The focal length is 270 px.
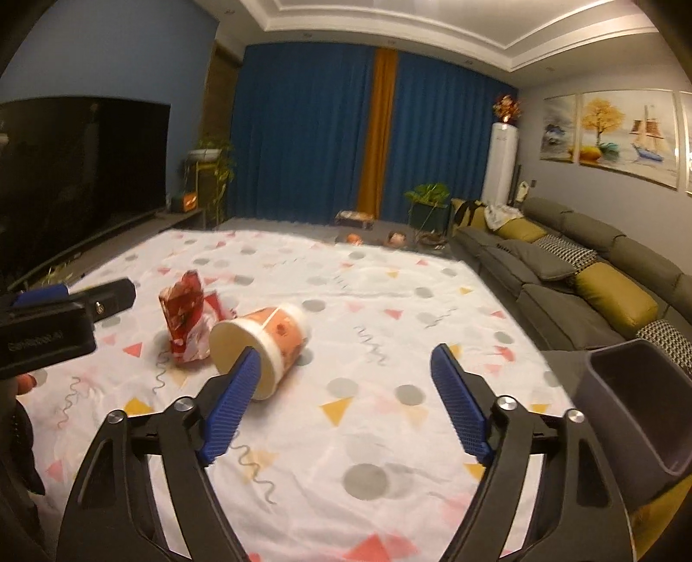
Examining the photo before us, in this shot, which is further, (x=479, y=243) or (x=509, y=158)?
(x=509, y=158)

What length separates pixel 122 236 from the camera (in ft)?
3.993

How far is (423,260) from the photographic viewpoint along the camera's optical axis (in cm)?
57.0

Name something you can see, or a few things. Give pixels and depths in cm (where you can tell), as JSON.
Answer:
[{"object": "dark grey bin", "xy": [636, 407]}, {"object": "cup", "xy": [264, 342], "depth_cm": 18.4}, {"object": "wrapper", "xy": [188, 318], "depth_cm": 21.5}]

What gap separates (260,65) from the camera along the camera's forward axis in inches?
94.65

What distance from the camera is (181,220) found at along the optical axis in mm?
1633

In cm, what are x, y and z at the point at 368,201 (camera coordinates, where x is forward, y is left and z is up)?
(314.0, -28.2, 98.3)

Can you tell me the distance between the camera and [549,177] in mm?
2089

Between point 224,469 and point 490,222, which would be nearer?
point 224,469

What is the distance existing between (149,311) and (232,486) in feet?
0.850

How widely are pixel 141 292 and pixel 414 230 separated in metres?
1.248

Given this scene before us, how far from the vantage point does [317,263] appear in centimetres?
49.1

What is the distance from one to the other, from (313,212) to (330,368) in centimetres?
312.7

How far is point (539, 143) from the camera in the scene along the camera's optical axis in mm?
2155

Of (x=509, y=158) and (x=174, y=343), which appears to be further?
(x=509, y=158)

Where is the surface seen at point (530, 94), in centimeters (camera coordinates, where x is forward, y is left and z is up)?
(212.9, -235.6, 239.8)

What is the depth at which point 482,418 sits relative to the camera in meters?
0.067

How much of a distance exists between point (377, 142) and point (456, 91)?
1300 millimetres
